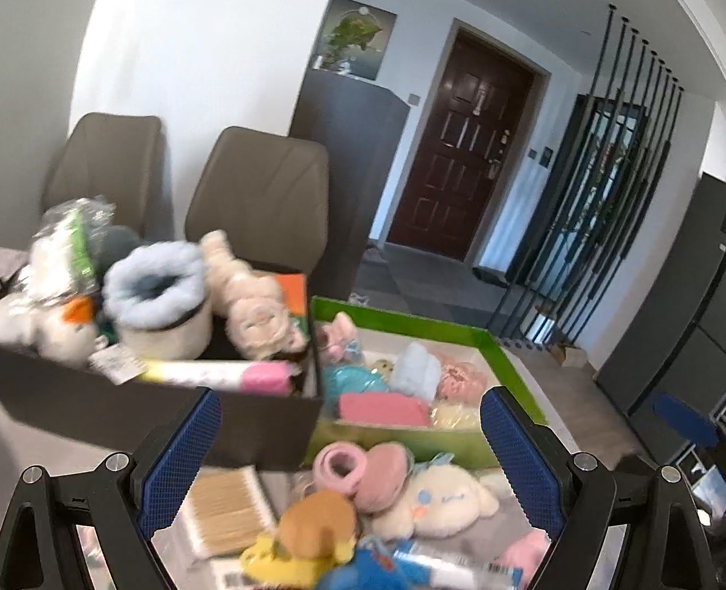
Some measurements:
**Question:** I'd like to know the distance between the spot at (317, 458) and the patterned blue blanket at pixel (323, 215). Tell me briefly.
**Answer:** This photo doesn't show any patterned blue blanket.

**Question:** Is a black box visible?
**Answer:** yes

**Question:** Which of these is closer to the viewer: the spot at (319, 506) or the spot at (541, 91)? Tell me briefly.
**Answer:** The spot at (319, 506), by the look of it.

